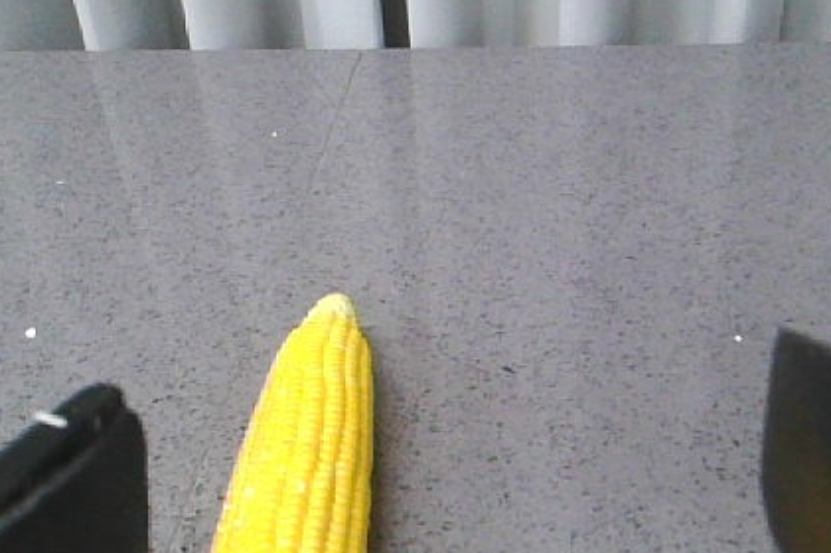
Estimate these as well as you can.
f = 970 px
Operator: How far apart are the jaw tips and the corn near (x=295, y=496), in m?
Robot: 0.223
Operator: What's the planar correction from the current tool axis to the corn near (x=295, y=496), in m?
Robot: 0.053 left, 0.139 down
